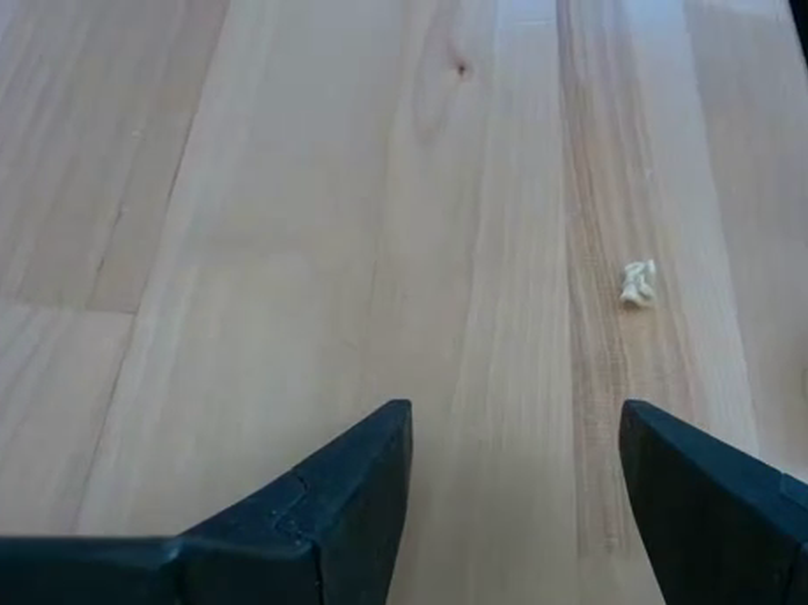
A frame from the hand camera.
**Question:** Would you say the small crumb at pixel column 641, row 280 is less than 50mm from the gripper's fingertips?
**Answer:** no

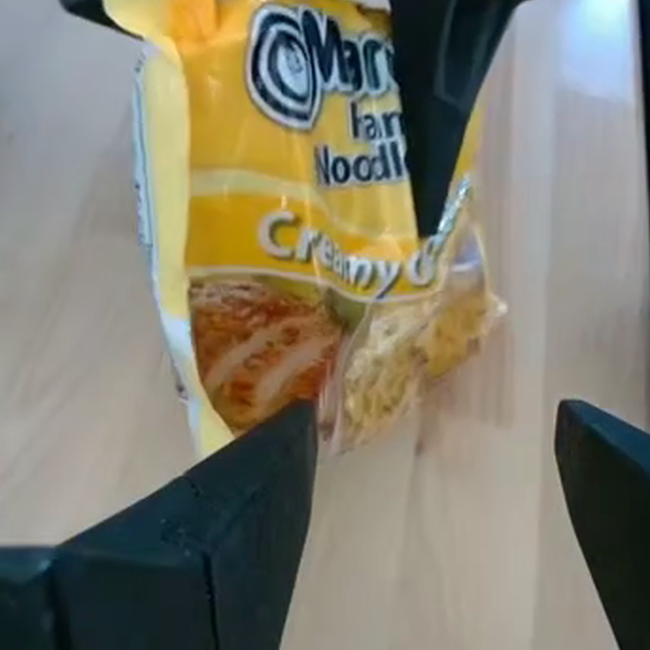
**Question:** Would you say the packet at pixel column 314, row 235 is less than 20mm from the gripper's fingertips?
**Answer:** no

